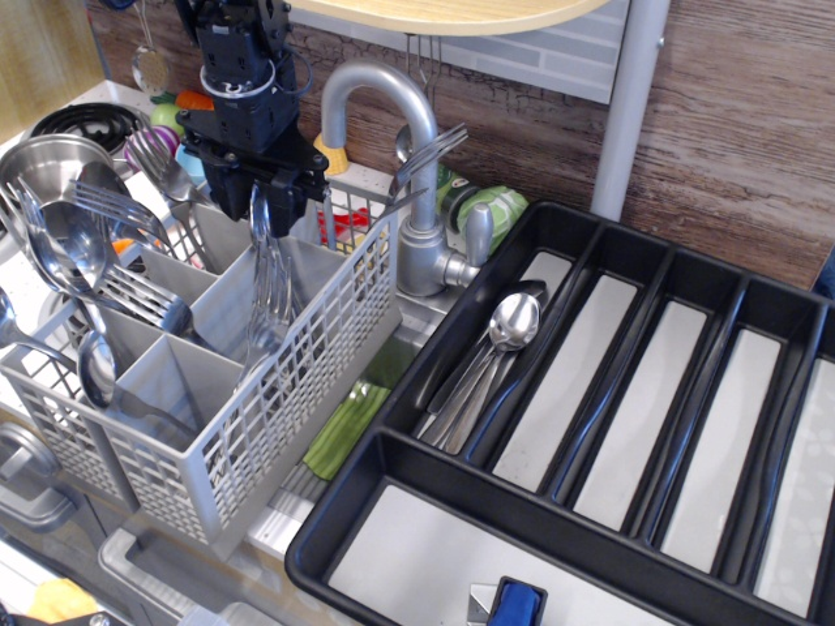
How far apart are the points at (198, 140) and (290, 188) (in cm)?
7.2
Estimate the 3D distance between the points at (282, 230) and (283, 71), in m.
0.10
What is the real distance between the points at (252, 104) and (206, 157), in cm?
6.2
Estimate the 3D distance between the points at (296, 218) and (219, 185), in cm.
5.2
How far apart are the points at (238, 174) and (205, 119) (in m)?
0.04
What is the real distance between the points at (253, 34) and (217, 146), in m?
0.09
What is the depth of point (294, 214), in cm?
50.6
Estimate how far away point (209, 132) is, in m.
0.47
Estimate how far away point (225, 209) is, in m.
0.51
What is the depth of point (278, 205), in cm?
47.7
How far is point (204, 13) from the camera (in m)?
0.40
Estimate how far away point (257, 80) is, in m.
0.42
